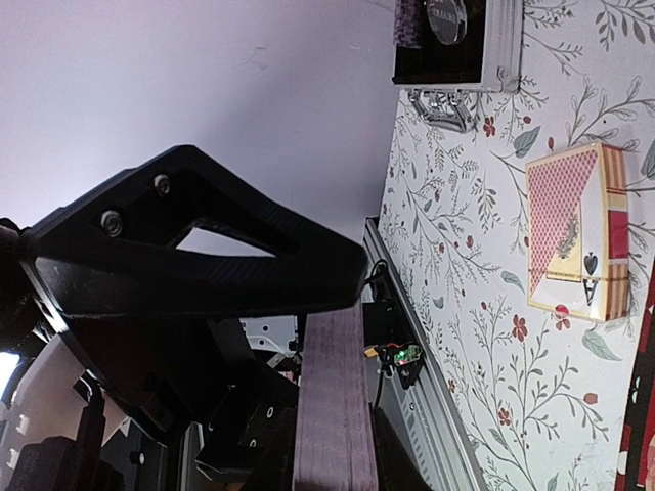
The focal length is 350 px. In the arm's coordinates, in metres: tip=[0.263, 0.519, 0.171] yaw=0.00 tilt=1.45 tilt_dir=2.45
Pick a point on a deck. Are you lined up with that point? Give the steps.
Deck: pixel (333, 399)
Spot straight below the gripper: (649, 353)
Error right in the image ~ 0.025 m (measured parallel to the ground, though from here the point appears left of the landing spot)
Error up in the image ~ 0.012 m (measured parallel to the ground, though from here the point appears below the landing spot)
Image right, in the arm's axes = (cos(yaw), sin(yaw)) = (cos(0.00), sin(0.00)) = (1.000, 0.000)
Image up, in the arm's axes = (-sin(yaw), cos(yaw)) = (0.000, 1.000)
Move = error right * image right + error up * image up = 0.025 * (1.000, 0.000) + 0.012 * (0.000, 1.000) = (0.025, 0.012) m
Goal = tip + move = (0.263, 0.519) + (0.025, 0.012) = (0.288, 0.531) m
Length of the move = sqrt(0.025**2 + 0.012**2) = 0.028 m
Lined up (within 0.02 m)? 0.028 >= 0.02, so no
